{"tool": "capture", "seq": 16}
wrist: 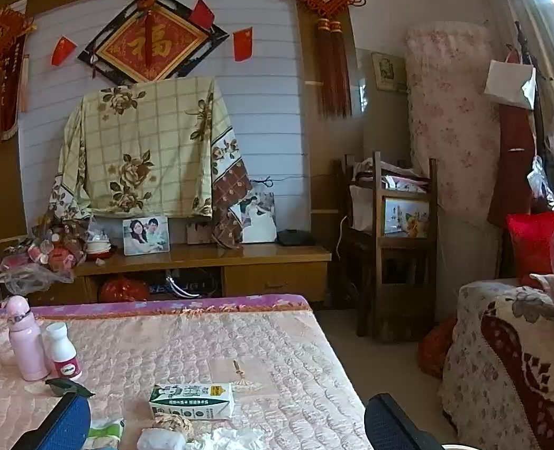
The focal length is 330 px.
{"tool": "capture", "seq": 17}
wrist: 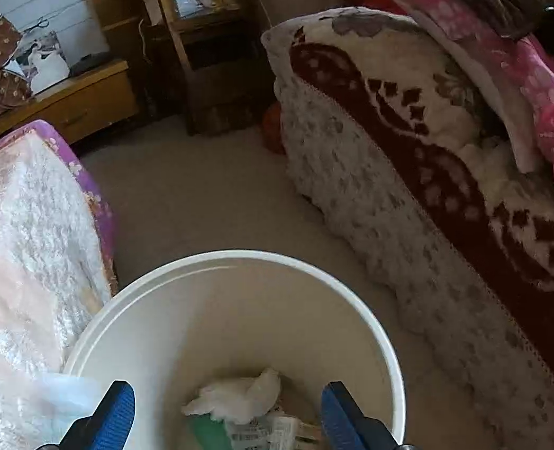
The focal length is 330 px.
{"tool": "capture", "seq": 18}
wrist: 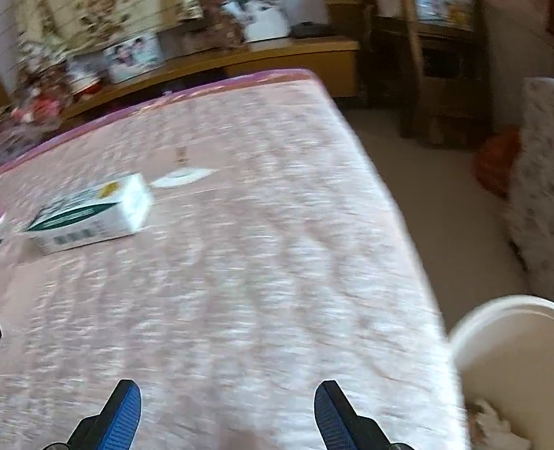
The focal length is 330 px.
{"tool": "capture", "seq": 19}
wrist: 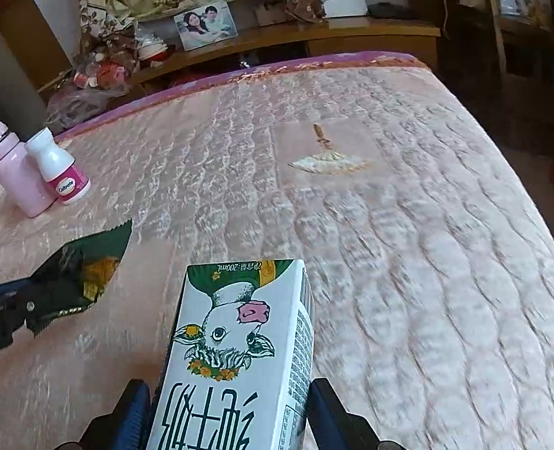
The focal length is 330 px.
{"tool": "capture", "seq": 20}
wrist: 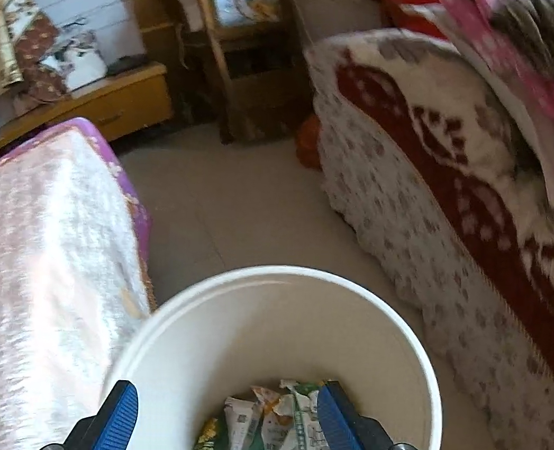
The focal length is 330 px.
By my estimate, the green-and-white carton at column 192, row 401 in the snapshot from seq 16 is 0.4m from the camera.
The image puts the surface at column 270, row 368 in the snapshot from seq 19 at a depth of 0.1m.
